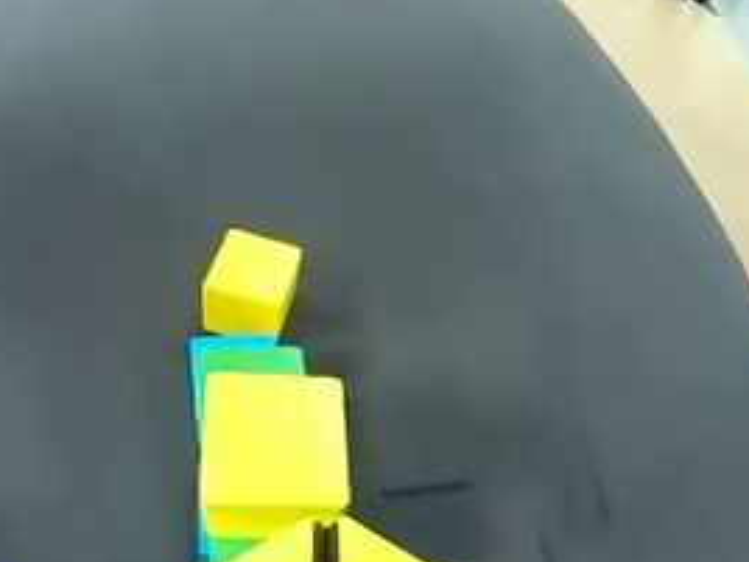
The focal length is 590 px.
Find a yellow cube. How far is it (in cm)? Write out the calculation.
Pixel: (252, 281)
Edges: (208, 276), (291, 300)
Size in the image = sqrt((291 - 208)^2 + (300 - 276)^2) = 86 px
Actual size: about 3.2 cm
Distance = focal length * actual size / size in the image = 590 * 3.2 / 86 = 22.0 cm
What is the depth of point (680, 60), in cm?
234.5
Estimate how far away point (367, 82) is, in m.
0.352
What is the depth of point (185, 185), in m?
0.274
